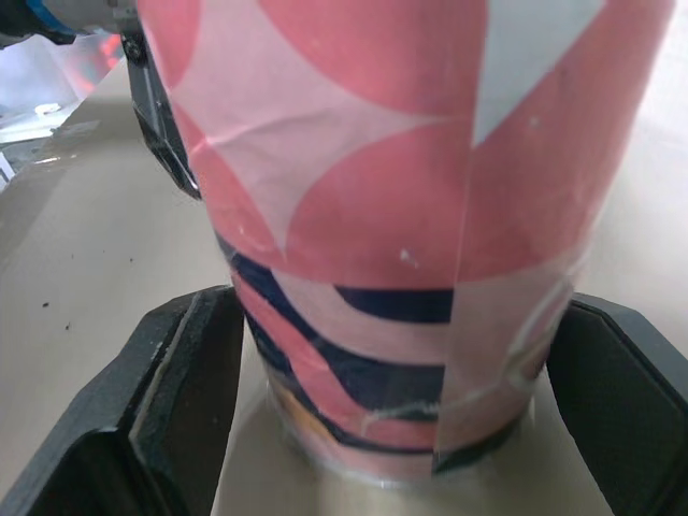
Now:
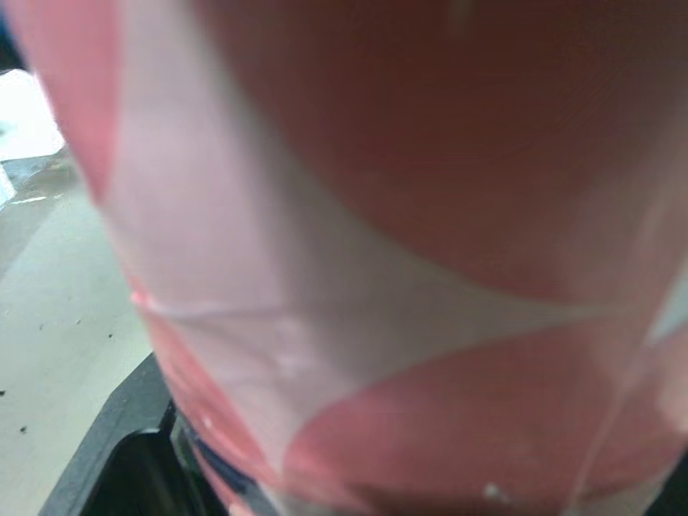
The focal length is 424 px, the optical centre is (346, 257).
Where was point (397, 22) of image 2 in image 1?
out of view
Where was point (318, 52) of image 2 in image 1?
out of view
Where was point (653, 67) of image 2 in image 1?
out of view
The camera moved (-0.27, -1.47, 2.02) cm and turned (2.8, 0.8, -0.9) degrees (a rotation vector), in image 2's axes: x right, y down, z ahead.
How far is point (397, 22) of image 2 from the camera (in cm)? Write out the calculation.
Match in image 1: out of view, so can't triangulate
Depth by eye ~ 4.3 cm
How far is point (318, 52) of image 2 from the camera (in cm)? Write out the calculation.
Match in image 1: out of view, so can't triangulate
Depth by eye ~ 4.4 cm
